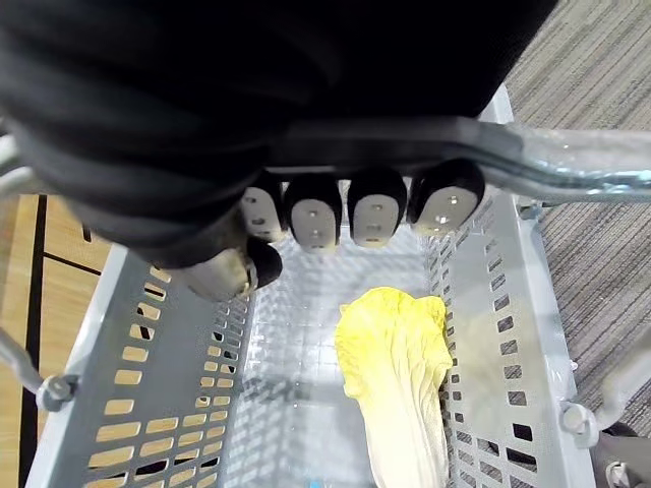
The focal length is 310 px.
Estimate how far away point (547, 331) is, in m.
0.135
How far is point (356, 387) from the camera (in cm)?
25.1
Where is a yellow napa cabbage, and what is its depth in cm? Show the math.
Location: (398, 377)
Edge pixels: (344, 387), (439, 387)
Apparent size = 439 - 344 = 95 px
True size: about 7.7 cm
Depth = focal length * true size / apparent size = 310 * 7.7 / 95 = 25.1 cm
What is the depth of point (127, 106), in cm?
4.4
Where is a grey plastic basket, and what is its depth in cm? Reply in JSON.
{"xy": [133, 346], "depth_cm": 18.1}
